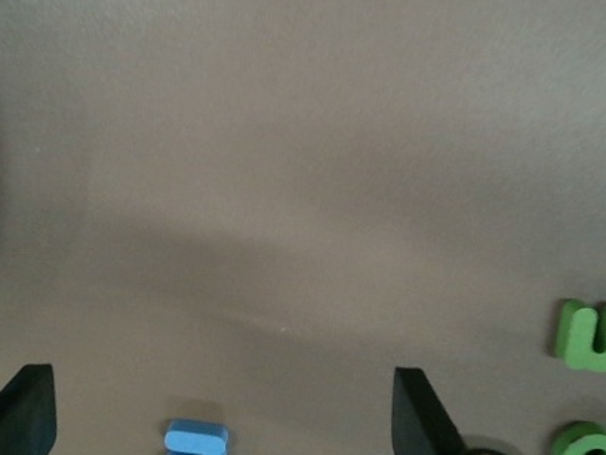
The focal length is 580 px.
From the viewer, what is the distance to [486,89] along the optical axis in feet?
0.648

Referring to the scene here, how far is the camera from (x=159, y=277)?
21.5 cm

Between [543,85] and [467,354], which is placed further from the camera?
[467,354]

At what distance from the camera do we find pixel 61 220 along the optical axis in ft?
0.682

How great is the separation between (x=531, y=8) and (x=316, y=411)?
166 mm

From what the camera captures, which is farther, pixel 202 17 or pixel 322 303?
pixel 322 303

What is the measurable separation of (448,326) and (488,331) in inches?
0.59

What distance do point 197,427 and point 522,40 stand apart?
0.608 feet

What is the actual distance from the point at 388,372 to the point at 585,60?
0.131m

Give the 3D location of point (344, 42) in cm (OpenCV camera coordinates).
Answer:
(1.4, -6.3, 19.2)

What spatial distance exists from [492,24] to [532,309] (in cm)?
10.4

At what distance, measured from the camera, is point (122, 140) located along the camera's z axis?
0.657 feet

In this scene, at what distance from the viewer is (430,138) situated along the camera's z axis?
0.662 feet

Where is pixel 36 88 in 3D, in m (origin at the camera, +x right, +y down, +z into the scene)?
(-0.095, -0.049, 0.194)

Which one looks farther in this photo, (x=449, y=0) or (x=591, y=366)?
(x=591, y=366)

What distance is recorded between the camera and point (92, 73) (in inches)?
7.62

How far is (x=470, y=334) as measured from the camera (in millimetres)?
223

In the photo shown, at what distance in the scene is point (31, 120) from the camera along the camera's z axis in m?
0.197

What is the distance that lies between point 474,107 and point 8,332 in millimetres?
194

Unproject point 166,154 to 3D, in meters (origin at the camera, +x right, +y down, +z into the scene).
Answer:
(-0.049, -0.026, 0.202)

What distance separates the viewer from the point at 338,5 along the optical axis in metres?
0.189
